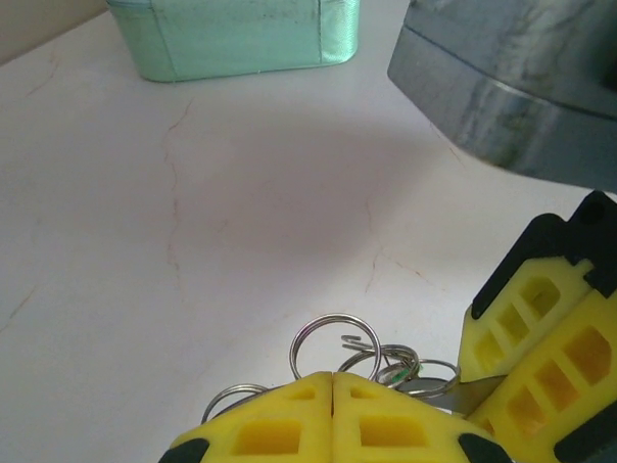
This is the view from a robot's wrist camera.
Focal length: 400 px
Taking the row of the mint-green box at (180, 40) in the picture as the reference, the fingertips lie below it.
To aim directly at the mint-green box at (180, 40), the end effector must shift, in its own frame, up.
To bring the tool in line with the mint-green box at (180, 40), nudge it left.
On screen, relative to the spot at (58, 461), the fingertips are higher.
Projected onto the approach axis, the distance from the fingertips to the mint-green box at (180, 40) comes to 14.6 inches.
